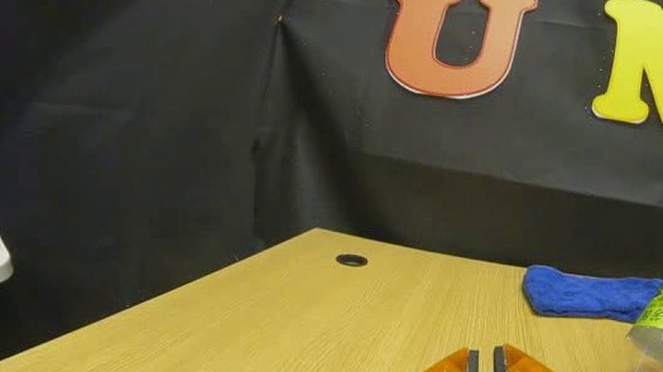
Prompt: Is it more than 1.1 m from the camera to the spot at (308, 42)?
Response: nope

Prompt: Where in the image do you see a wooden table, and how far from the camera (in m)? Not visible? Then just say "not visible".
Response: (241, 368), 0.325 m

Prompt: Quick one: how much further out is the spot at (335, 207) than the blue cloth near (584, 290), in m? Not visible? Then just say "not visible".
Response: 0.385 m

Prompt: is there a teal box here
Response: nope

